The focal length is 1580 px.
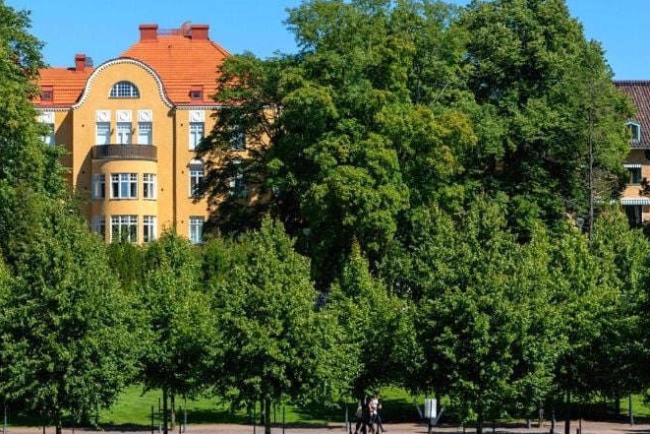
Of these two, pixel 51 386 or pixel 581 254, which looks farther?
pixel 581 254

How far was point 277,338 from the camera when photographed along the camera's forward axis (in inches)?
2720

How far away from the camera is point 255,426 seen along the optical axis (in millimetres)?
74154

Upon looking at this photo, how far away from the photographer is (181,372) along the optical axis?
2829 inches

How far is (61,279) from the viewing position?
68973 mm

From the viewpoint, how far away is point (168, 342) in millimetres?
72135

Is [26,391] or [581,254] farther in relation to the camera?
[581,254]

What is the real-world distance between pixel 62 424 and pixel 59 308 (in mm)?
10437

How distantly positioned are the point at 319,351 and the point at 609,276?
57.5ft

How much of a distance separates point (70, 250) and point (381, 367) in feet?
50.3

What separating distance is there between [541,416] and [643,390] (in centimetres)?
653

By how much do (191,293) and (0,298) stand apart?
939 cm

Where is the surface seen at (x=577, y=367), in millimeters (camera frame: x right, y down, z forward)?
(11483, 6860, 72723)

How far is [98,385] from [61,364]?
1855mm

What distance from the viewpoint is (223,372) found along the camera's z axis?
6963 centimetres

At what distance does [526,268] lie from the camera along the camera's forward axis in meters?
71.6

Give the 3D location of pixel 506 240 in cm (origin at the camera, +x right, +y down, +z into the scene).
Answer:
(841, 111, 7409)

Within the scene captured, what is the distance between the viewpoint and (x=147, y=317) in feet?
243

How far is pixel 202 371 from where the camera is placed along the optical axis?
232 feet

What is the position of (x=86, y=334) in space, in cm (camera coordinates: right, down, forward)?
(-1042, 510, 6851)
